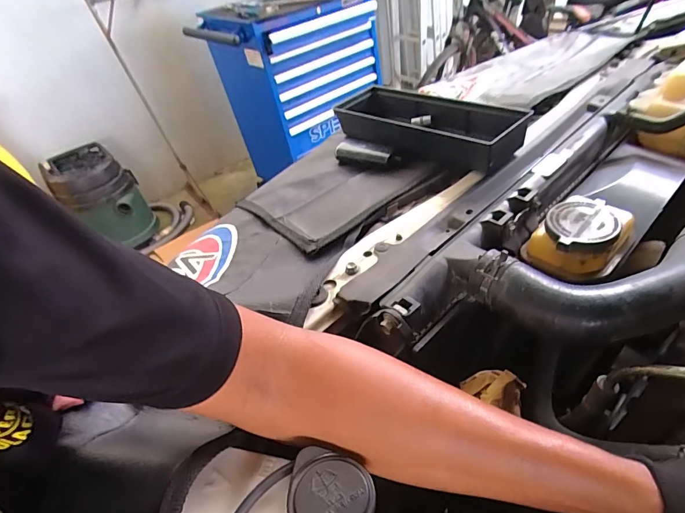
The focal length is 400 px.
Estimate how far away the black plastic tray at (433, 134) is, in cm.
55.9
